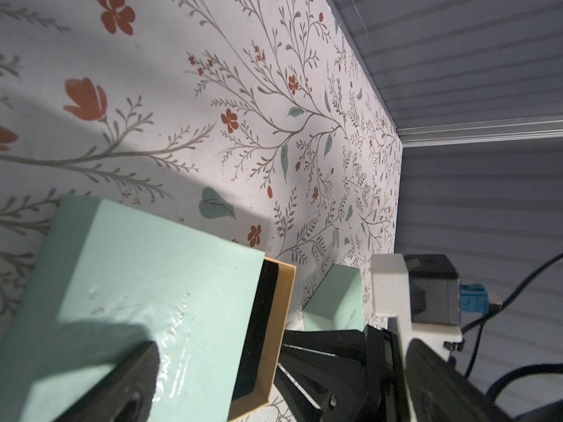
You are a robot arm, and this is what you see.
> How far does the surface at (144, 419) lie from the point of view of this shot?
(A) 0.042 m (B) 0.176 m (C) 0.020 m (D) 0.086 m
D
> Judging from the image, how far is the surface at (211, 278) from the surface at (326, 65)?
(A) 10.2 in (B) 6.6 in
A
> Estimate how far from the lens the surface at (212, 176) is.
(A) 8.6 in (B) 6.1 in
B
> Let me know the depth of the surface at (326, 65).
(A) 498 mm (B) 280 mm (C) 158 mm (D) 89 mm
B
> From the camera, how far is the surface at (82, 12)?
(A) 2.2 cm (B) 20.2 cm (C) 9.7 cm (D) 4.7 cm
C
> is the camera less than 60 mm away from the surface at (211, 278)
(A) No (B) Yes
A
